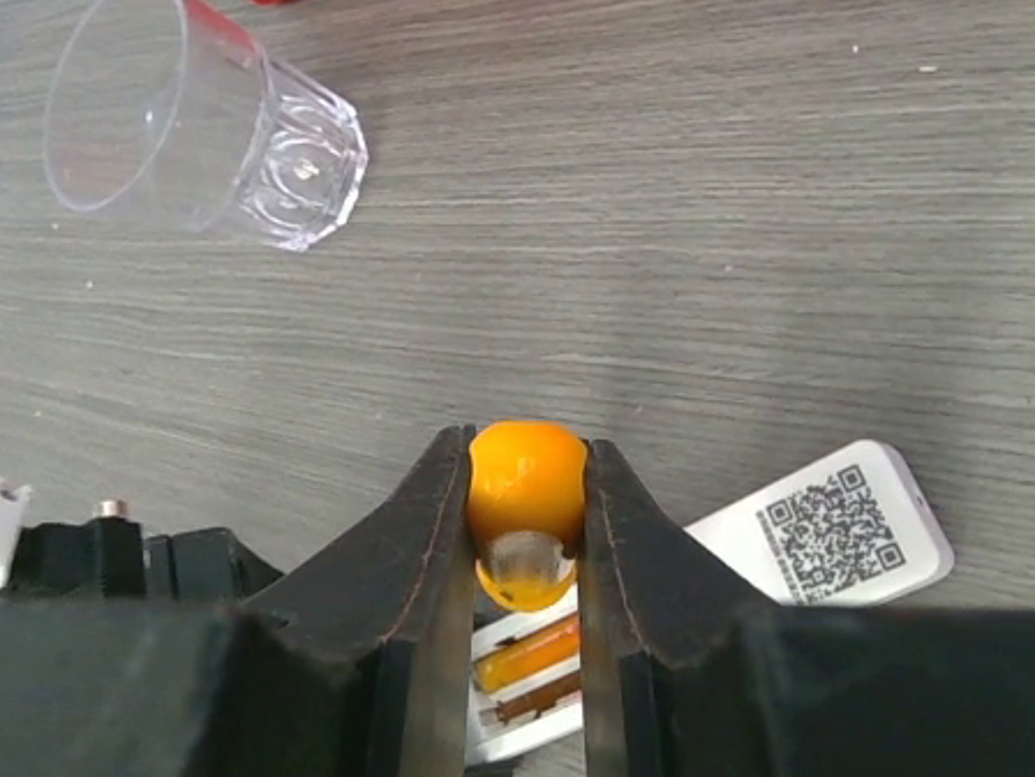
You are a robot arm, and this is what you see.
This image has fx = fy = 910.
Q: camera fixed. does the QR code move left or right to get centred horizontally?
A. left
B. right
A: A
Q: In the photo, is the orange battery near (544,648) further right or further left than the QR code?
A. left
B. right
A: A
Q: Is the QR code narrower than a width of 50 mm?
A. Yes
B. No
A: A
